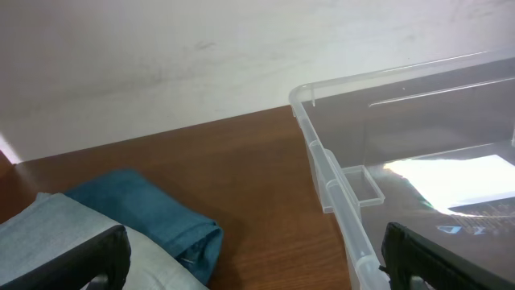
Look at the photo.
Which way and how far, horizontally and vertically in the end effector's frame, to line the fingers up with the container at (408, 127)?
0.200 m right; 0.059 m down

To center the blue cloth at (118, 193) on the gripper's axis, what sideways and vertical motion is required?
0.185 m left; 0.136 m down

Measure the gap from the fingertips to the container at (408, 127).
about 0.328 m

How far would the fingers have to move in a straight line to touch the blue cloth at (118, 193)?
about 0.311 m

